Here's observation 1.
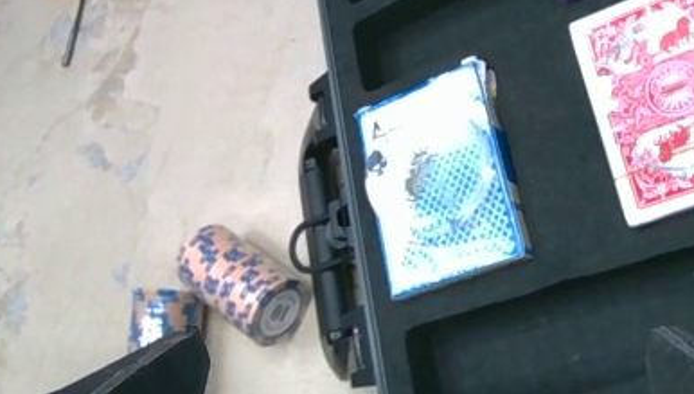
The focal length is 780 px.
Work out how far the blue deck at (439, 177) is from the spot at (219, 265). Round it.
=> Approximately 16 centimetres.
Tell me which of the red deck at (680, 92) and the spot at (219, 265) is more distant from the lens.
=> The spot at (219, 265).
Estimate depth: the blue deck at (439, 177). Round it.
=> Approximately 33 centimetres.
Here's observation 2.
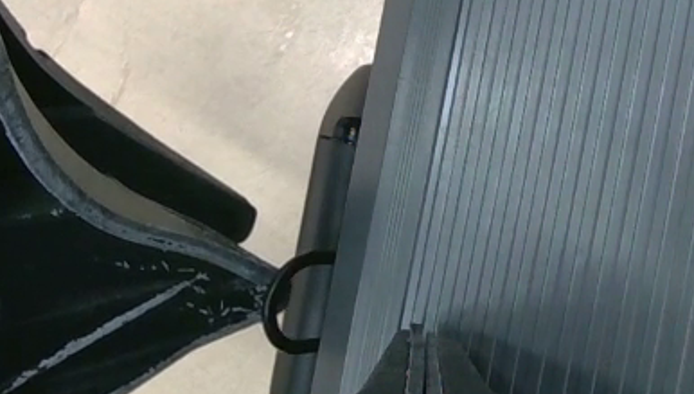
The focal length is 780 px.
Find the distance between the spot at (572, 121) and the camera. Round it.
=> Approximately 14 centimetres.
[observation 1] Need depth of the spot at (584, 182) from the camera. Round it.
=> Approximately 31 centimetres.
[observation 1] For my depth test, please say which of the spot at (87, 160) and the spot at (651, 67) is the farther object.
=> The spot at (87, 160).
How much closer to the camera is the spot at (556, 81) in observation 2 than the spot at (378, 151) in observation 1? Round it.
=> 21 centimetres.
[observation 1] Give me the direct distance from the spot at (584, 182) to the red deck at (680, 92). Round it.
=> Approximately 5 centimetres.
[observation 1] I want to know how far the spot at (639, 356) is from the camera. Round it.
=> Approximately 30 centimetres.
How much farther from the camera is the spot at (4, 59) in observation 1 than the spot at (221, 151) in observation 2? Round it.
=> 37 centimetres.
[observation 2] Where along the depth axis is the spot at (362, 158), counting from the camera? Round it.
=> Approximately 17 centimetres.
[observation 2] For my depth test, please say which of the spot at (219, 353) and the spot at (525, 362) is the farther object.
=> The spot at (219, 353).
